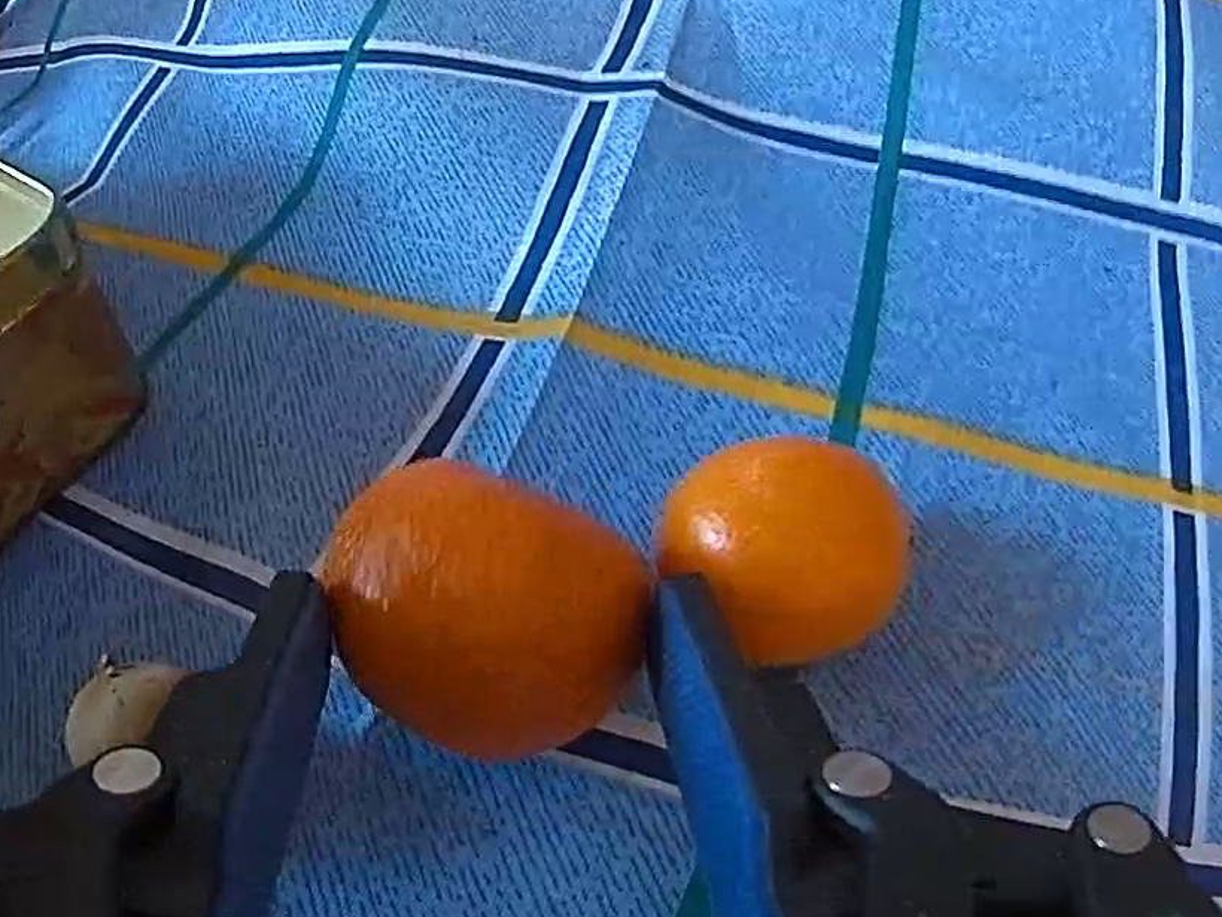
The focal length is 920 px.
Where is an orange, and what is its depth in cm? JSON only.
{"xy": [485, 609], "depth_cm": 11.1}
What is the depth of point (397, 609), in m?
0.11
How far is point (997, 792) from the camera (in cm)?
11.6
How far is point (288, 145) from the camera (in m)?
0.26
